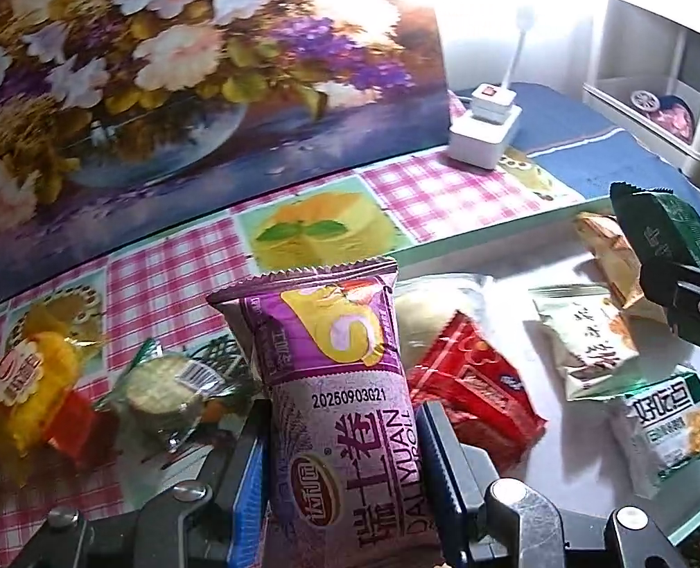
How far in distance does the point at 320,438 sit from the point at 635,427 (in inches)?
7.27

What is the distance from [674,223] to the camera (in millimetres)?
136

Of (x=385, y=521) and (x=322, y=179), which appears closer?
(x=385, y=521)

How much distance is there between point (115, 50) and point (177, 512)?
35.7cm

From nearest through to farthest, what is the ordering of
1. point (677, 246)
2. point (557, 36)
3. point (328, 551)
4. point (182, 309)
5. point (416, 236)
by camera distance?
point (328, 551)
point (677, 246)
point (182, 309)
point (416, 236)
point (557, 36)

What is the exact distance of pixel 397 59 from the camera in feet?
1.201

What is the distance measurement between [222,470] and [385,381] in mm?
48

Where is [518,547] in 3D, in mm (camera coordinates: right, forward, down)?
(30, 60, 46)

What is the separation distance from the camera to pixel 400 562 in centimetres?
9.2

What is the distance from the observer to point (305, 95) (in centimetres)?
35.7

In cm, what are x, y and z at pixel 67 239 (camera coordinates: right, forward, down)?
(-26.4, 33.5, -4.5)

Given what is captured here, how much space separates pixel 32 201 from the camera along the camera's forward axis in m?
0.305

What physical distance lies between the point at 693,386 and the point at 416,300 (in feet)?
0.587

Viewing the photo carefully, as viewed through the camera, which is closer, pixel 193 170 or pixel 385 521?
pixel 385 521

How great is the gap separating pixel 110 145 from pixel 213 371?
0.227 m

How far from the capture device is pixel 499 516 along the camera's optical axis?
71 millimetres

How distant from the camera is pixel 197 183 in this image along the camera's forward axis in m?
0.361

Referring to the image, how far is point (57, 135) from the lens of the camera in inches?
11.43

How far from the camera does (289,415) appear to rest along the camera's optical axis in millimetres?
102

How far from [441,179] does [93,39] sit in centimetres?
33.8

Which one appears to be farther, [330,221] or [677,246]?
[330,221]

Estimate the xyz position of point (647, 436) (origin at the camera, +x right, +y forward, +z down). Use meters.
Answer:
(0.158, 0.174, 0.079)

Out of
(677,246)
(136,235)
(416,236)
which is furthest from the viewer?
(136,235)
